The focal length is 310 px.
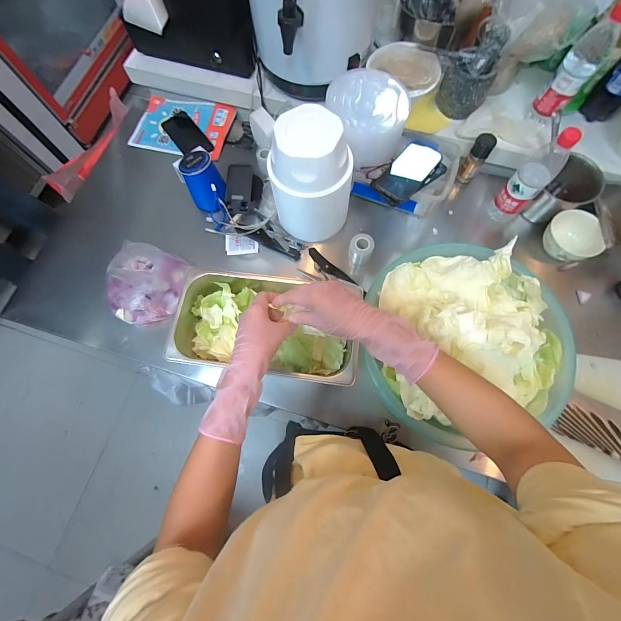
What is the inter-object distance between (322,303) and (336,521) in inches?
9.00

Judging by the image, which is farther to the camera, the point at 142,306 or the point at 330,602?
the point at 142,306

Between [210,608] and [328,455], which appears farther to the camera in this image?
[328,455]

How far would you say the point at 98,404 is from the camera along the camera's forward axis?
1.369 metres

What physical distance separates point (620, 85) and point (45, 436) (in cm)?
221.9

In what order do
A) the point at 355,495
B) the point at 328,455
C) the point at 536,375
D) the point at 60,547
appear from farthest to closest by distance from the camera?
1. the point at 60,547
2. the point at 536,375
3. the point at 328,455
4. the point at 355,495

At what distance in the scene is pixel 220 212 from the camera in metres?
0.744

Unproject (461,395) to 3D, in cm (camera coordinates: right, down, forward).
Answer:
(17.0, 9.6, 34.6)

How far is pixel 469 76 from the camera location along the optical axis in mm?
656

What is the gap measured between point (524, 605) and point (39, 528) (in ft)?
5.990

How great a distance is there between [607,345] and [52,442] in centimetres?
194.5

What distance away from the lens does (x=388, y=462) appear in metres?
0.401

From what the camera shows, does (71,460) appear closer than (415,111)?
No

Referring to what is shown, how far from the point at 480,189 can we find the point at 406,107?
0.331m

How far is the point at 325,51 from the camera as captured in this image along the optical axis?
2.176 feet

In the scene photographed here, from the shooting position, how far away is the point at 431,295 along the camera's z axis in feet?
1.813

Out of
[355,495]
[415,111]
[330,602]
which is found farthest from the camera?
[415,111]

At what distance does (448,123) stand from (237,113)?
580mm

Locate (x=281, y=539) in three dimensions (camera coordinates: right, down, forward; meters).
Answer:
(-0.023, 0.188, 0.251)

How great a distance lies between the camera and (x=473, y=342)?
1.530 feet

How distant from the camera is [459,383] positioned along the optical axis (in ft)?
1.137

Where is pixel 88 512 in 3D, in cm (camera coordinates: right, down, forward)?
(-94.0, 85.4, 129.7)

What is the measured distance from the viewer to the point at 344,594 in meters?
0.208
